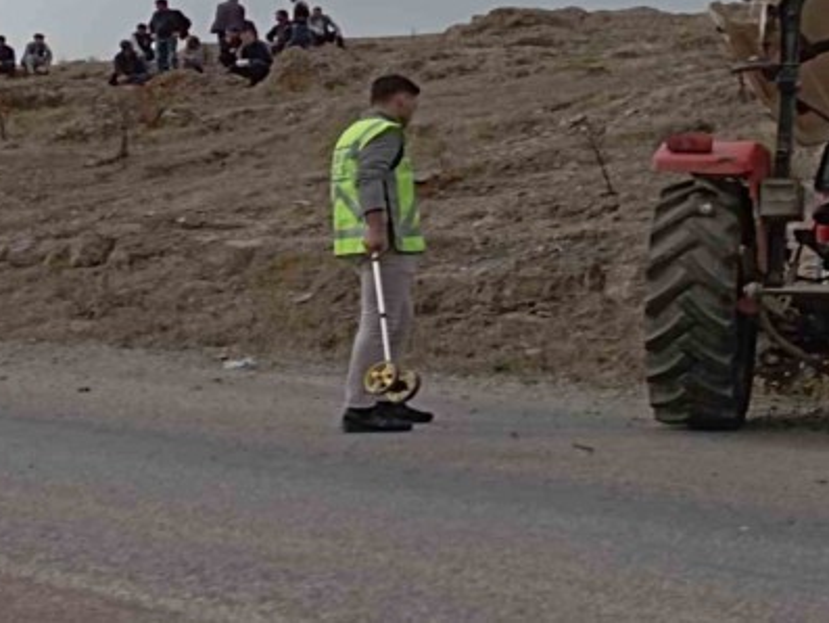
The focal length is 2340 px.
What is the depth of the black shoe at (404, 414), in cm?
1198.8
